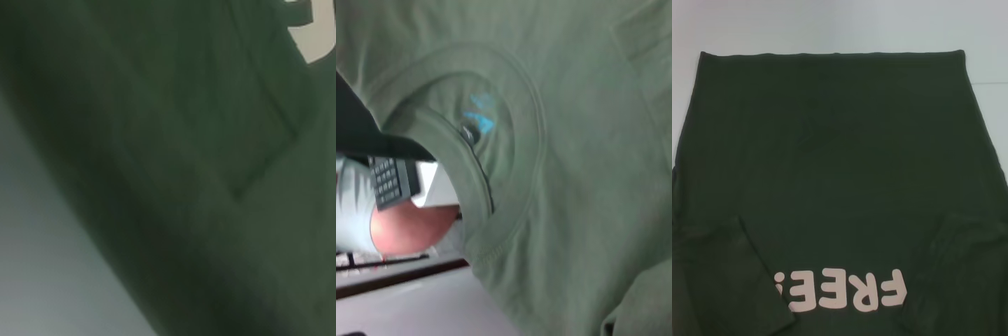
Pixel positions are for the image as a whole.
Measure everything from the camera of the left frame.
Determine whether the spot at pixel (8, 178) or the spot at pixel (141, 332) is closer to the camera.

The spot at pixel (8, 178)

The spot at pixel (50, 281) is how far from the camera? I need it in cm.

About 21.5 cm

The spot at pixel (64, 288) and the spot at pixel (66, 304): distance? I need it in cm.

About 0.4 cm

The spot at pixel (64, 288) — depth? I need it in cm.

About 21.9 cm

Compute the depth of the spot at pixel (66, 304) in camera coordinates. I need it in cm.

About 22.0 cm

